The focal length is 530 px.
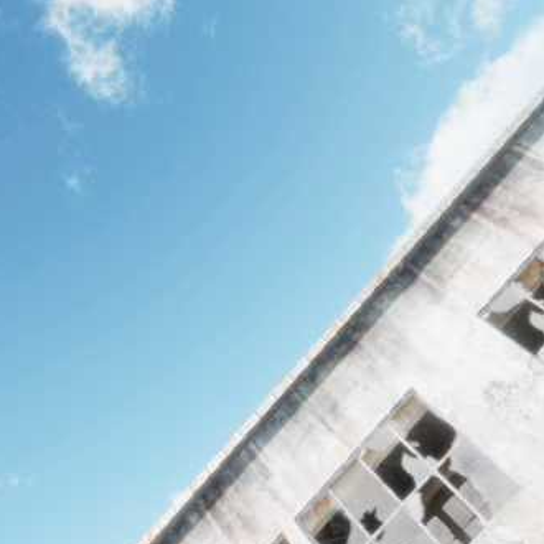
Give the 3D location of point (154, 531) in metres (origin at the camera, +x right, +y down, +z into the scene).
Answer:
(-2.67, 5.87, 11.97)

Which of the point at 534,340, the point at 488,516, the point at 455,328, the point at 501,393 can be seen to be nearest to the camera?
the point at 501,393

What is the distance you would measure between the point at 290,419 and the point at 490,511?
266ft

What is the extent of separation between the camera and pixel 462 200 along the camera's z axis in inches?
473

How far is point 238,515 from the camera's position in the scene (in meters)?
11.7

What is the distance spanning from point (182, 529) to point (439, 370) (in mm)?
6847

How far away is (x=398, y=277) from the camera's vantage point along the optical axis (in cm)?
1209

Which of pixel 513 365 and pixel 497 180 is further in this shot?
pixel 497 180

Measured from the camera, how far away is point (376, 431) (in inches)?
443

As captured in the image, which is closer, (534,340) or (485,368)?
(485,368)

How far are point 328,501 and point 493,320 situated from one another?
6.31 metres

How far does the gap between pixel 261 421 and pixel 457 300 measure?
5.04m

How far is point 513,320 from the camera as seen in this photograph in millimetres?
22596

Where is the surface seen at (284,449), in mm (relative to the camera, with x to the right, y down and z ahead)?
(268, 3928, 11812)

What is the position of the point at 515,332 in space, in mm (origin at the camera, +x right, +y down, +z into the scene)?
(10815, 2661, 23911)

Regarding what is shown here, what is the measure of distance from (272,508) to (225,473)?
140cm

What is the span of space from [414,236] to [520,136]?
131 inches

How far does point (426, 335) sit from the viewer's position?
447 inches

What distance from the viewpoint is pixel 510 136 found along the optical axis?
1167cm

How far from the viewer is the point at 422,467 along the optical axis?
27.4m

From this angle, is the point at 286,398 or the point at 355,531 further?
the point at 355,531

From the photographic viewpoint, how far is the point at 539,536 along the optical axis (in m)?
9.33

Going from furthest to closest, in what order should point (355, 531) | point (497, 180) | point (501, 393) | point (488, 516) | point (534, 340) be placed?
point (488, 516) > point (534, 340) > point (355, 531) > point (497, 180) > point (501, 393)
